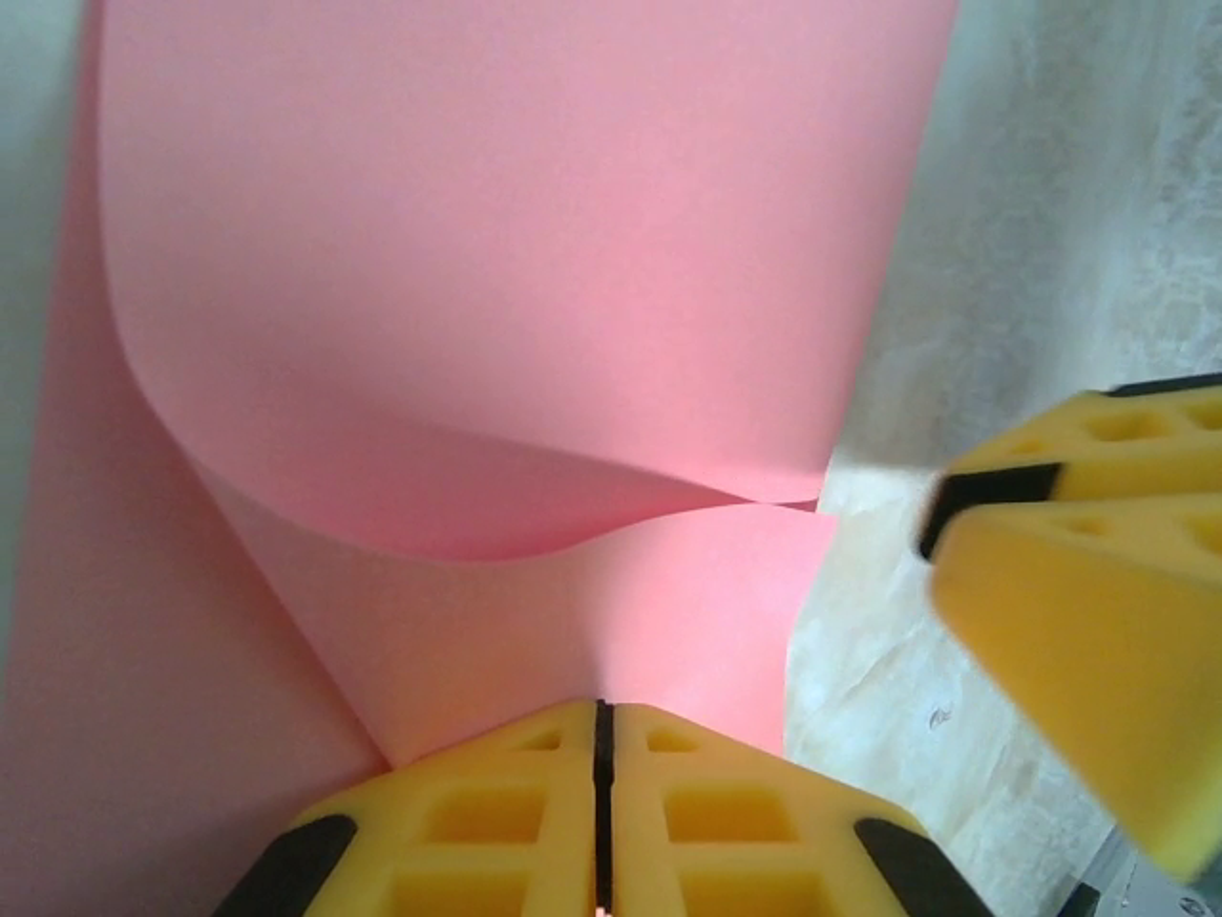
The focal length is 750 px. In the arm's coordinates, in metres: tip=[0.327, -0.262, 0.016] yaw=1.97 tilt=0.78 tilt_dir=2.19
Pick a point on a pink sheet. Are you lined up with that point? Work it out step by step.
Pink sheet: pixel (485, 297)
Where the gripper would land, going straight down: (597, 733)
Gap right in the picture ≈ -0.015 m
Gap up in the picture ≈ 0.055 m
Picture right, in the arm's axes = (cos(yaw), sin(yaw)) = (cos(1.97), sin(1.97)) = (-0.389, 0.921)
Picture up, in the arm's axes = (-sin(yaw), cos(yaw)) = (-0.921, -0.389)
Move = gap right × picture right + gap up × picture up = -0.015 × (-0.389, 0.921) + 0.055 × (-0.921, -0.389) = (-0.045, -0.035) m
Goal = tip + move = (0.327, -0.262) + (-0.045, -0.035) = (0.282, -0.297) m
Length of the move = √((-0.045)² + (-0.035)²) = 0.057 m
Lined up (within 0.02 m)? 0.057 ≥ 0.02, so no
